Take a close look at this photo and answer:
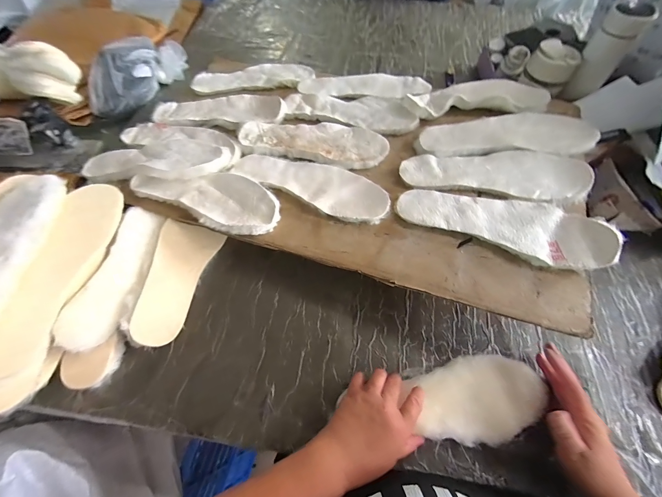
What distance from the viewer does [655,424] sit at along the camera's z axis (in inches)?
15.45

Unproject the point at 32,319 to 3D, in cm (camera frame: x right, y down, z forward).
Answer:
(-37.2, 8.9, 36.8)

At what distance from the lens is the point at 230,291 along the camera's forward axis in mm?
477

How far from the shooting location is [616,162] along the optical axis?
531 mm

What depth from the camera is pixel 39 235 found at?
39.0 cm

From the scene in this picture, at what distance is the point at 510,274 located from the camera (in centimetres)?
39.0

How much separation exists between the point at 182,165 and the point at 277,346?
341 millimetres

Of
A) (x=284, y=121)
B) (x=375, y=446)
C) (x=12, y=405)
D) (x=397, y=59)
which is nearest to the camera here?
(x=375, y=446)

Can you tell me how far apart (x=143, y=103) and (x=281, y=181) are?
44.3 centimetres

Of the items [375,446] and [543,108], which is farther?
[543,108]

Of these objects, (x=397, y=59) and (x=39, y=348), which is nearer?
(x=39, y=348)

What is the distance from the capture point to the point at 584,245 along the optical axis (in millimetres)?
382

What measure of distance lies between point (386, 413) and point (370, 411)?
19mm

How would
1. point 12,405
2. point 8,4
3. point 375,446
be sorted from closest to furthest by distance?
1. point 375,446
2. point 12,405
3. point 8,4

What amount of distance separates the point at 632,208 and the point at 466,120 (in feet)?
1.044

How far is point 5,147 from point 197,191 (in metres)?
0.408

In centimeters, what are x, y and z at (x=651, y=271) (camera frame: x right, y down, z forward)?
(54.6, 3.9, 50.1)

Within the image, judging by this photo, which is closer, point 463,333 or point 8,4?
point 463,333

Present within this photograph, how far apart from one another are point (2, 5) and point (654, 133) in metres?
1.645

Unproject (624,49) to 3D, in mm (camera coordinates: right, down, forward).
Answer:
(492, -333, 494)

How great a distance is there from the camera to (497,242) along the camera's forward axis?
40.4 centimetres

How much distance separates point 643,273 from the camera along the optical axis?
502 mm

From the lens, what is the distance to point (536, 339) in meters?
0.449
